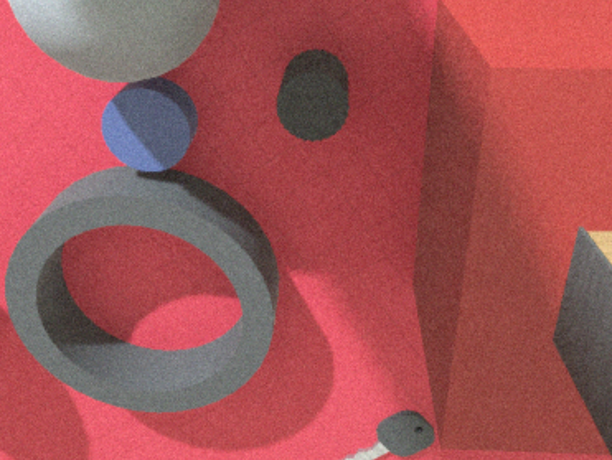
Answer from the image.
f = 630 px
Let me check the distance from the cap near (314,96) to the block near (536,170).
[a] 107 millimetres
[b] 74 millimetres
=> b
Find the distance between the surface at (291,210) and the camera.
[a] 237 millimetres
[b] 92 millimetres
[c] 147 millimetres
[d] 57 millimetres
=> a
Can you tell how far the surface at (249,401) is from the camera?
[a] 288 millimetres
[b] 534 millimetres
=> a
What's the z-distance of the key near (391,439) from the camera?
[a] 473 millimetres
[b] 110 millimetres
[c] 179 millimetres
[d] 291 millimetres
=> d
